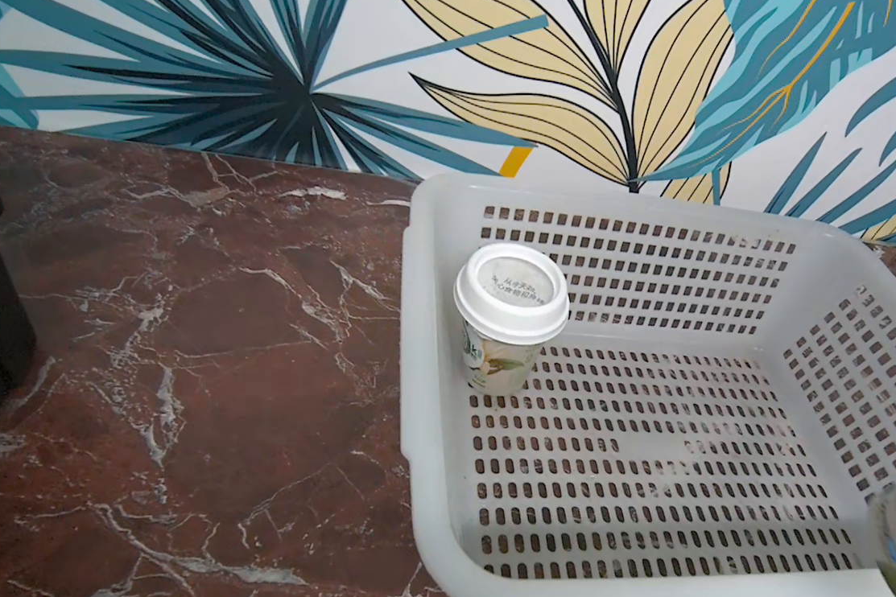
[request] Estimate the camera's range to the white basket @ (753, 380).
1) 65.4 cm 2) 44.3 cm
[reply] 2) 44.3 cm
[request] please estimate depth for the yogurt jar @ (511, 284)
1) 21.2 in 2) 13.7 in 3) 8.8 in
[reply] 2) 13.7 in
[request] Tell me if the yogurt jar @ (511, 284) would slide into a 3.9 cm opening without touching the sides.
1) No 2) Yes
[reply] 1) No
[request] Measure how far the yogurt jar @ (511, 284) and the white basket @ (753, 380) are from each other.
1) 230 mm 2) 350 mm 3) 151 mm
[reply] 1) 230 mm
